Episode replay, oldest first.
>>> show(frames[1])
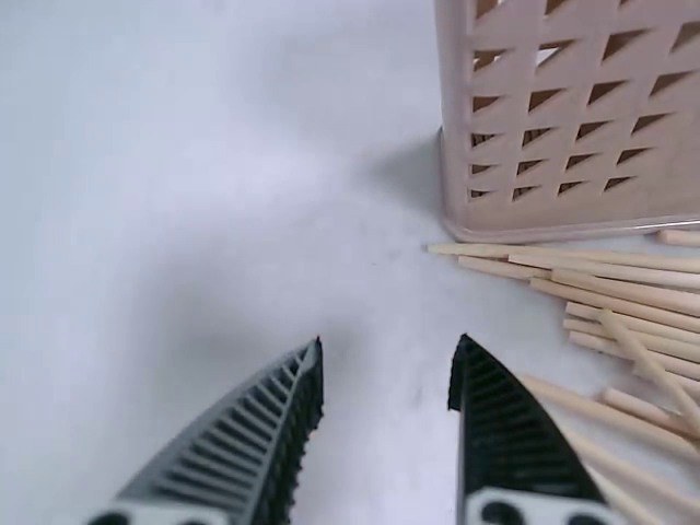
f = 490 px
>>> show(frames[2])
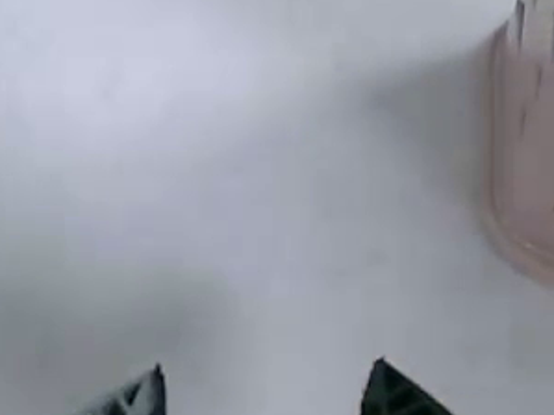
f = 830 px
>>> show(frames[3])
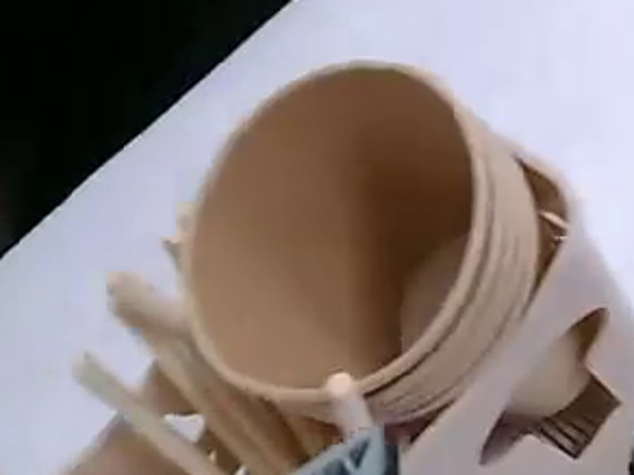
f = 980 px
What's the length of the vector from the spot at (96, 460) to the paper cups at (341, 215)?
About 8.6 centimetres apart.
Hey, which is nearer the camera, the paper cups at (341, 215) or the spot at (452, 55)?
Closer: the paper cups at (341, 215)
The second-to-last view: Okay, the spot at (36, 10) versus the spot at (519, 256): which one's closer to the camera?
Going with the spot at (519, 256).
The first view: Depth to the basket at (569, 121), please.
I'd say 13.7 centimetres.
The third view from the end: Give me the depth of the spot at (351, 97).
I'd estimate 25.3 centimetres.
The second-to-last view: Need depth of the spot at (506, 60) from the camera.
Looks like 19.8 centimetres.
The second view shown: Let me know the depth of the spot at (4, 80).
Somewhere near 22.3 centimetres.
